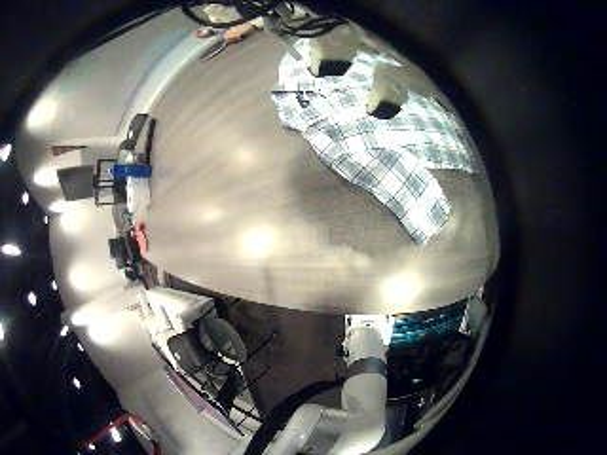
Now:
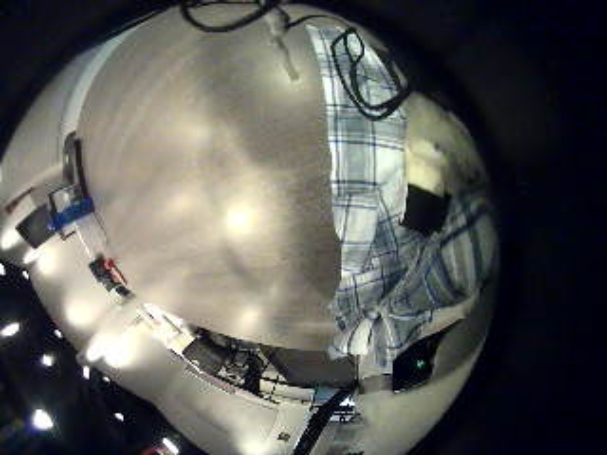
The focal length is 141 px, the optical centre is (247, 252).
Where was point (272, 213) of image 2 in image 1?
[285, 171]
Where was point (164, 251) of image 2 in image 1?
[207, 203]
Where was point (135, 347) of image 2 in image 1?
[121, 331]
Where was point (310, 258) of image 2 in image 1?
[303, 197]
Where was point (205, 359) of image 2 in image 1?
[187, 359]
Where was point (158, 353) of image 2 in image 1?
[141, 345]
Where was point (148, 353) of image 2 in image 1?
[132, 341]
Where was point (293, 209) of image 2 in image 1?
[295, 169]
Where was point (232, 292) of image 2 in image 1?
[248, 233]
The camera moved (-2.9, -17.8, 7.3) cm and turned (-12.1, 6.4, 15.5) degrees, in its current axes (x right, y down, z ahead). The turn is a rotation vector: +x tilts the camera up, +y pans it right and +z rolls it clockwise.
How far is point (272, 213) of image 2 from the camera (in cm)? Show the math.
Same point in image 1: (285, 171)
Lens distortion: too large to triangulate
Depth by eye ≈ 14.1 cm
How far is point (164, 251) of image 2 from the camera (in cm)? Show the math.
Same point in image 1: (207, 203)
Lens distortion: too large to triangulate
Depth by eye ≈ 27.0 cm
